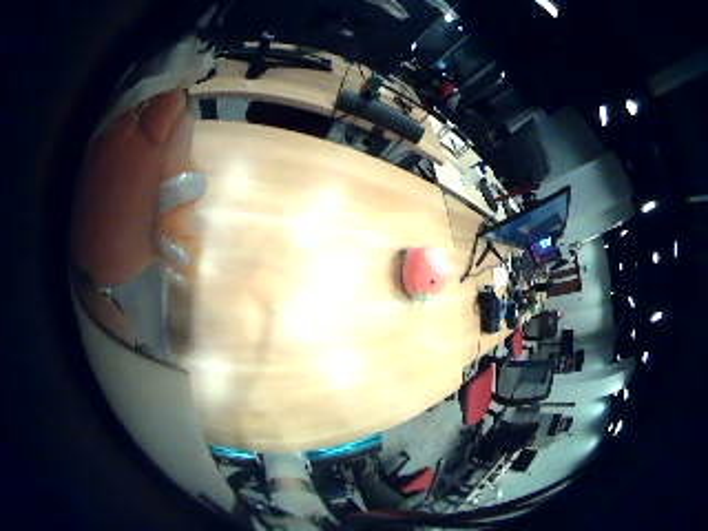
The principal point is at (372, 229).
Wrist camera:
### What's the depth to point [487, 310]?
~23.0 inches

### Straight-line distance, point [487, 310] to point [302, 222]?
~30.2 inches

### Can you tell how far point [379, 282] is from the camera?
~14.4 inches

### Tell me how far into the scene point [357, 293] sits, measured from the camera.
~13.1 inches

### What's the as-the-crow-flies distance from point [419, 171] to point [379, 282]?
~61.5 inches

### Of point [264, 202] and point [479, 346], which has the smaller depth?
point [264, 202]

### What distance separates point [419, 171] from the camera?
~63.0 inches

